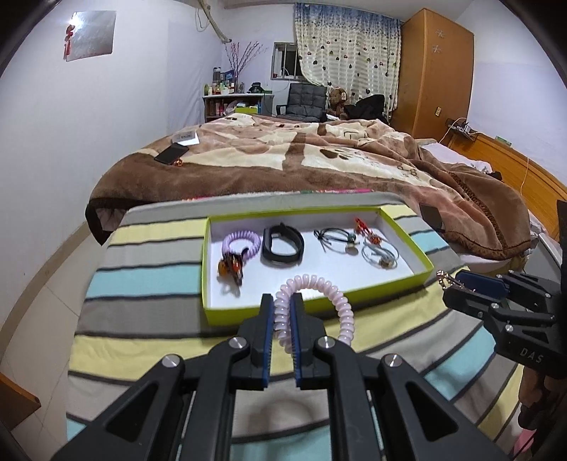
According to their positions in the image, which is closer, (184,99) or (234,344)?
(234,344)

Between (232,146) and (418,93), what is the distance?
5.723ft

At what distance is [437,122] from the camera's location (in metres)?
1.338

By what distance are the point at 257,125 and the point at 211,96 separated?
133.3 cm

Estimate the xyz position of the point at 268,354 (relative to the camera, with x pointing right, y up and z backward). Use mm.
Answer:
(-5, -42, -75)

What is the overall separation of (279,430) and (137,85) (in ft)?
6.412

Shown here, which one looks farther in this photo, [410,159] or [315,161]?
[410,159]

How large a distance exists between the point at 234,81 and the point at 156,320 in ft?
9.351

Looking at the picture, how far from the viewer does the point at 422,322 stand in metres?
0.205

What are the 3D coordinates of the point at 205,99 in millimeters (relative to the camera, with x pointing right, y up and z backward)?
(-869, 1659, -2005)

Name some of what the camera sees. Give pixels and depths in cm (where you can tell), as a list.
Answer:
- brown blanket [319, 159]: 78.9 cm
- lime-green tray [400, 287]: 22.8 cm
- black band [281, 245]
- lilac spiral tie [241, 243]
- pale pink spiral hair tie [315, 284]
- phone [172, 154]: 70.3 cm

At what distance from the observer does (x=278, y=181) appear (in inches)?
22.78

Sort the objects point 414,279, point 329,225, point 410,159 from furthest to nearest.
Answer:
point 410,159 → point 329,225 → point 414,279

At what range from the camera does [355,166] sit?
2.474 feet

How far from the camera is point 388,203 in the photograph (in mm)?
428

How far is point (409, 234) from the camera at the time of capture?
34.0 centimetres

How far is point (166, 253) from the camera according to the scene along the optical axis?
0.266 meters

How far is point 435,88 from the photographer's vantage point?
45.75 inches
